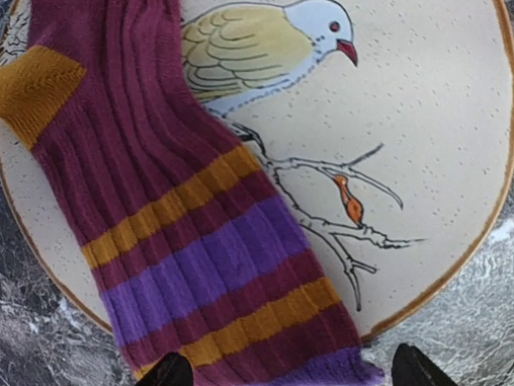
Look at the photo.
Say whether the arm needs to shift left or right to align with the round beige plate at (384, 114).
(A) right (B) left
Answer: A
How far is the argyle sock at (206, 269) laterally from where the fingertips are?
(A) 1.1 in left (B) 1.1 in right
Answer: A
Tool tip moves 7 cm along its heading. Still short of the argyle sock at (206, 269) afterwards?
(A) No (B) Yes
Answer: A
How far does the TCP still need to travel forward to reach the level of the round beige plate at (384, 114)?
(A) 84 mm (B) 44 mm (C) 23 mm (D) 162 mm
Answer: B
